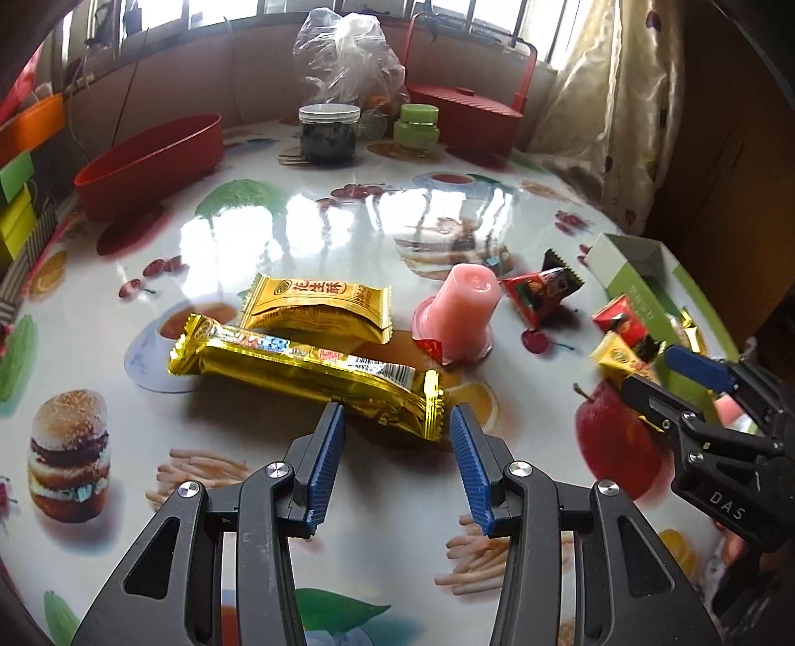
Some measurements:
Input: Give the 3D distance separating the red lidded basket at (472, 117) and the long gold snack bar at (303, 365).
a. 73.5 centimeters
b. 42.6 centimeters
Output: b
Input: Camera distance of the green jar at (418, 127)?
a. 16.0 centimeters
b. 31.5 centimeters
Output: b
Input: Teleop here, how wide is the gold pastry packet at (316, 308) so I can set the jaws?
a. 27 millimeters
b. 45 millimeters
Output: a
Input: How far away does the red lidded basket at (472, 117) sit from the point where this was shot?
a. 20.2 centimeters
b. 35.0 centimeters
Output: b
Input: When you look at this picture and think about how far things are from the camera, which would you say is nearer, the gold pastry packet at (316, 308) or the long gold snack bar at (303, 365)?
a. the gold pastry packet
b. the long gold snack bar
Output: b
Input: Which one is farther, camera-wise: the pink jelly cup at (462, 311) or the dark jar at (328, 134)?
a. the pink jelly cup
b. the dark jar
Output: b
